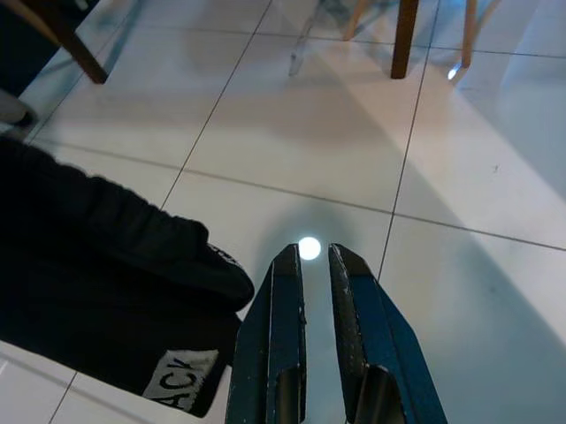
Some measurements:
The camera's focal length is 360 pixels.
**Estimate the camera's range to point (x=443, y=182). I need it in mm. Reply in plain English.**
The depth of point (x=443, y=182) is 855 mm.

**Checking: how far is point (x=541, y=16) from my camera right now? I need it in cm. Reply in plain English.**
Measured from the camera, point (x=541, y=16) is 105.4 cm away.

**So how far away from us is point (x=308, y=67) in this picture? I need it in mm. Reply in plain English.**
In this image, the depth of point (x=308, y=67) is roughly 1102 mm.

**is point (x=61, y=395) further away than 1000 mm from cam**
no

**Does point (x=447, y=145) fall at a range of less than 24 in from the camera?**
no

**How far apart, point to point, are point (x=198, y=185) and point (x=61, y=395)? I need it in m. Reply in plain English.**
distance from point (x=198, y=185) to point (x=61, y=395) is roughly 0.558 m

